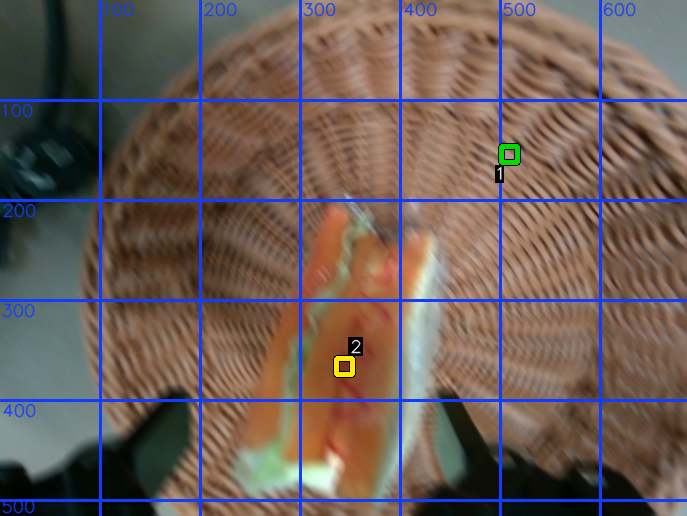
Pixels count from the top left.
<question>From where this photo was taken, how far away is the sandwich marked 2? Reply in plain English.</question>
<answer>Along the camera's viewing axis, the sandwich marked 2 is 5 inches out.</answer>
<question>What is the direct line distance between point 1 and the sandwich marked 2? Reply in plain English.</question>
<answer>Measured in 3D, the distance from point 1 to the sandwich marked 2 is 5 inches.</answer>
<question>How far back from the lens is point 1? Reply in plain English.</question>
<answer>The camera's distance to point 1 comes out to 8 inches.</answer>
